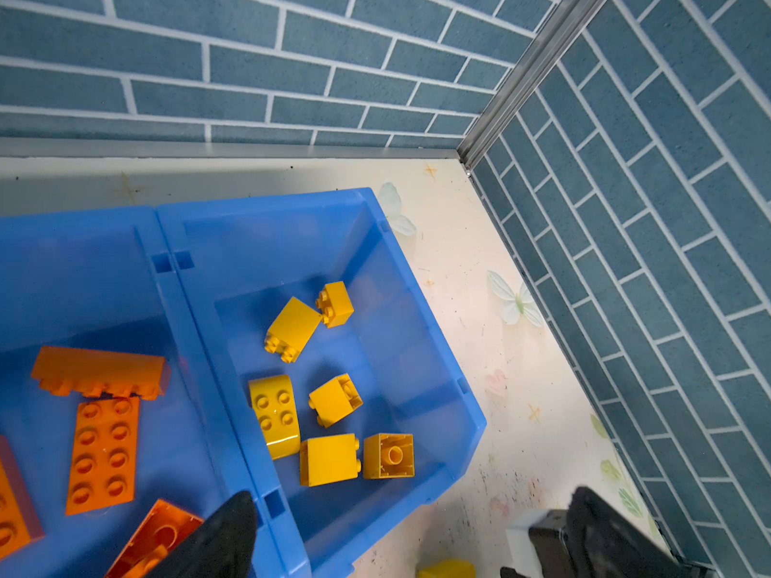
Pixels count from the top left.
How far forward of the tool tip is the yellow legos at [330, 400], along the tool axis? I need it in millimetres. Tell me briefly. Around 156 mm forward.
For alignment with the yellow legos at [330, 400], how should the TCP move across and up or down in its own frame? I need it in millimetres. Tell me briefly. Move 71 mm left and 105 mm down.
